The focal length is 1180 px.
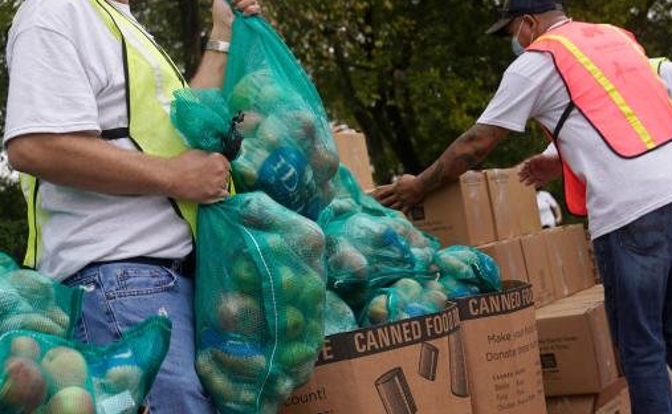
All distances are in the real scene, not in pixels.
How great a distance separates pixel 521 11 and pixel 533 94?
1.74 ft

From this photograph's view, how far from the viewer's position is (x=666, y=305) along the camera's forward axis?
4.89 m

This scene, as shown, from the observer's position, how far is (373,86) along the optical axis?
20869 mm

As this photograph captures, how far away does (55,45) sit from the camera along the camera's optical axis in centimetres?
262

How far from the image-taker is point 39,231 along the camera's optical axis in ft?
9.29

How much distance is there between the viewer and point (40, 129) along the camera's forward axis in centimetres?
255

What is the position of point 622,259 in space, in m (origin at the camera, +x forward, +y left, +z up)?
(4.69, -1.13, -0.21)

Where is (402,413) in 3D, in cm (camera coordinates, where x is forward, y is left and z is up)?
(322, -18, -56)

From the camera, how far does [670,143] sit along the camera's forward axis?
4.73 m

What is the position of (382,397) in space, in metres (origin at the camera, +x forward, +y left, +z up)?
(3.16, -0.12, -0.51)

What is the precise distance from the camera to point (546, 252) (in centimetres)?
606

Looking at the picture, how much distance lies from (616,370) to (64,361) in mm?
3708

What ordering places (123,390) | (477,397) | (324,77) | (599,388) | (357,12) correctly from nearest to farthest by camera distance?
(123,390) → (477,397) → (599,388) → (357,12) → (324,77)

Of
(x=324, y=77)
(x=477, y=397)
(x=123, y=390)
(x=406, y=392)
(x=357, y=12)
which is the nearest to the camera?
(x=123, y=390)

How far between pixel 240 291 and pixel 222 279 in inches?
2.1

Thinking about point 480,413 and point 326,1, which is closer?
point 480,413

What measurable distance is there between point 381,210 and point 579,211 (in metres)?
1.36

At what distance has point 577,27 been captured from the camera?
4.99 m

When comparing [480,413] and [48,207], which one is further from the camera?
[480,413]

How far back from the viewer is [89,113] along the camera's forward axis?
260 cm

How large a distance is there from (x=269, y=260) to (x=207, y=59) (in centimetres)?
71

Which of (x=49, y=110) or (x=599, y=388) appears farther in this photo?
(x=599, y=388)

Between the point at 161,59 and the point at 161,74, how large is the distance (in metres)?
0.07
